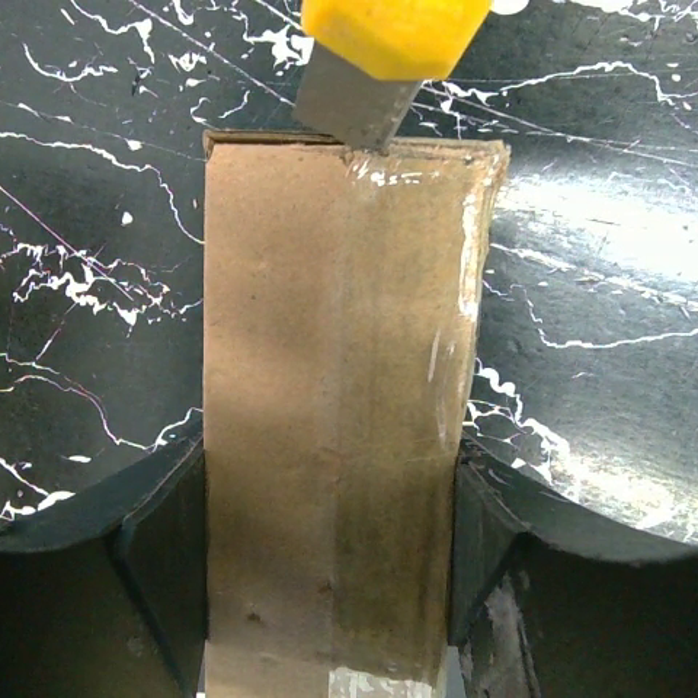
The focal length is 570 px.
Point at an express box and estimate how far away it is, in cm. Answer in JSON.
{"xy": [332, 407], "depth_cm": 10.8}
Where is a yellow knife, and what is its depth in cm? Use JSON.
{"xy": [394, 29], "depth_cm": 7.0}
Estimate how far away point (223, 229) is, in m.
0.10
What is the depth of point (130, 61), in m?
0.20
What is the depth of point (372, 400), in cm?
10.7
